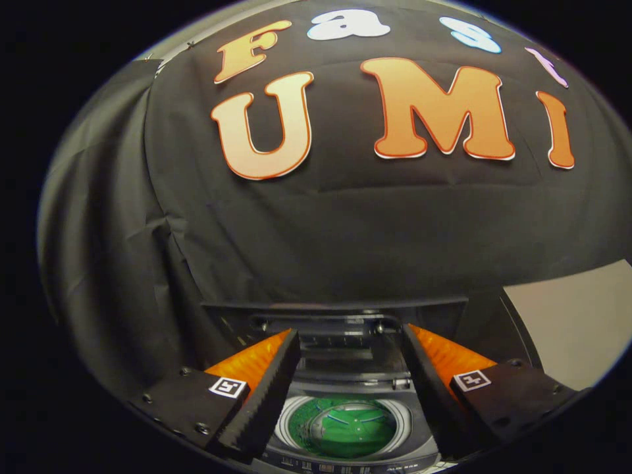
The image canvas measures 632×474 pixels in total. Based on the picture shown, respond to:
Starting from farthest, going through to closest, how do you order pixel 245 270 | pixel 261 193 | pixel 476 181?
pixel 245 270
pixel 261 193
pixel 476 181

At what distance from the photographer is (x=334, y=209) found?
55.0 centimetres

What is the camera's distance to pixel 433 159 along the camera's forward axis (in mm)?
425

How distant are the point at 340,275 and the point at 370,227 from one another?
197mm

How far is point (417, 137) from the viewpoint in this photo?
0.410 m

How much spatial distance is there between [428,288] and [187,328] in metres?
0.879

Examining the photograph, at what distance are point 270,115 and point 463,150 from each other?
20.28 inches

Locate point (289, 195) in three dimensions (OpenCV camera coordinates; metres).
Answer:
(-0.073, -0.128, 0.567)

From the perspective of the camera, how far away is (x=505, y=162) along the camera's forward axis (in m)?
0.357

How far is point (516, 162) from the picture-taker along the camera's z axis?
13.41 inches

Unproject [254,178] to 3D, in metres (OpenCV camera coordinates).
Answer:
(-0.180, -0.188, 0.568)

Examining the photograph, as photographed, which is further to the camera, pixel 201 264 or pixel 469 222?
pixel 201 264

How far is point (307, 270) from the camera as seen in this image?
25.68 inches

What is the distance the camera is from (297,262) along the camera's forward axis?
2.133 ft

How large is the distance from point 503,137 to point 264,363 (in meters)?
0.684

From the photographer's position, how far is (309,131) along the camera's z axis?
1.556ft

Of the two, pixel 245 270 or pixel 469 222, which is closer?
pixel 469 222
